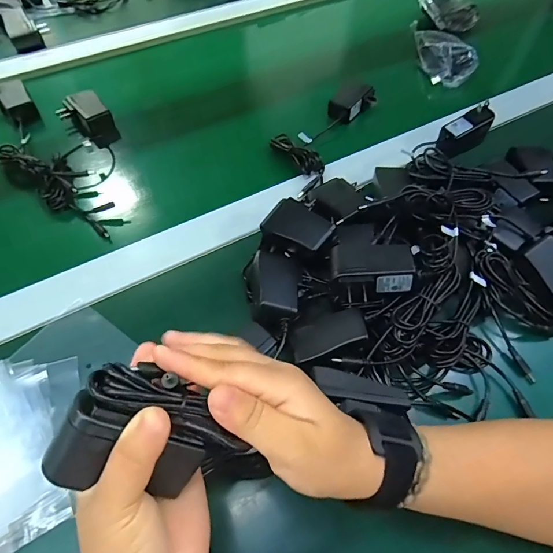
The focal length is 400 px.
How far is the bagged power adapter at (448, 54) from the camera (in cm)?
65.0
